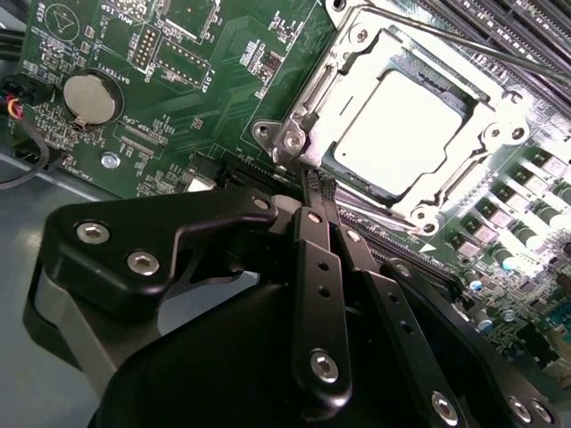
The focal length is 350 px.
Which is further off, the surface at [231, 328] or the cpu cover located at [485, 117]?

I think the cpu cover located at [485, 117].

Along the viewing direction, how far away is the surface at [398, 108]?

The camera is 5.5 inches from the surface at [398, 108].

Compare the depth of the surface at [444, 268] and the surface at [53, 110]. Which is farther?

I think the surface at [444, 268].

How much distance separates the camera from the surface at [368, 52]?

Estimated at 5.1 inches.

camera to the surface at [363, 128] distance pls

Roughly 5.6 inches from the viewpoint.

